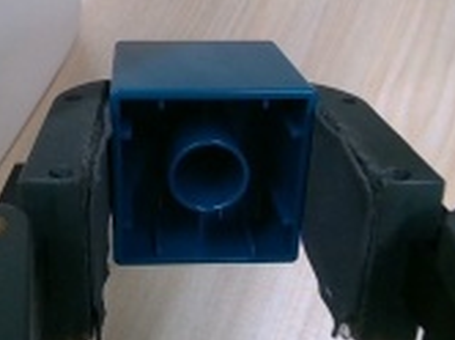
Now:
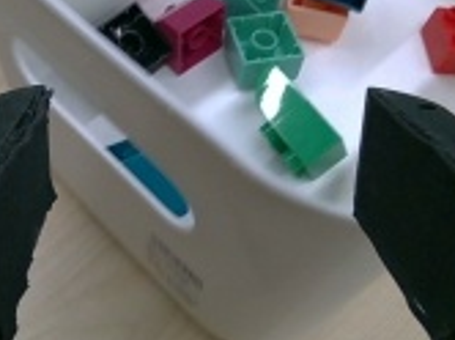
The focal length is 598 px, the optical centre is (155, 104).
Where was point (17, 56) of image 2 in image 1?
out of view
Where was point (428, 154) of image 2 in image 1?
on the gripper
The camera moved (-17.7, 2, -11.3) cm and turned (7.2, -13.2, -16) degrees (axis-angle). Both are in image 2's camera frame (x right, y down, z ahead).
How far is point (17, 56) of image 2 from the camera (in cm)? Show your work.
In image 1: out of view, so can't triangulate
Estimated depth ≈ 20.4 cm
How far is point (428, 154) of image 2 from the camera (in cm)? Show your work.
In image 1: it moves with the camera, so can't triangulate
Estimated depth ≈ 8.0 cm
